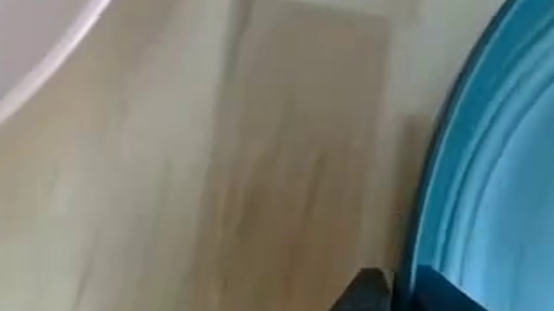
Prompt: Find out if the point at 396,82 is farther than 9.3 centimetres from the camera
[a] No
[b] Yes
Response: [b] Yes

Prompt: Let me check the distance from the point at 533,239 to the point at 148,144.
[a] 15.0 centimetres
[b] 8.7 centimetres
Response: [b] 8.7 centimetres

Prompt: How far from the point at 540,203 is the point at 359,253?
[a] 7.6 centimetres
[b] 4.3 centimetres
Response: [b] 4.3 centimetres

Prompt: Distance of the point at 396,82 relative to the point at 77,114?
[a] 1.7 centimetres
[b] 3.5 centimetres
[c] 7.2 centimetres
[d] 0.8 centimetres
Response: [c] 7.2 centimetres

Prompt: If I'm looking through this camera, how far away is the point at 540,203?
[a] 40.1 centimetres
[b] 12.4 centimetres
[c] 22.3 centimetres
Response: [b] 12.4 centimetres

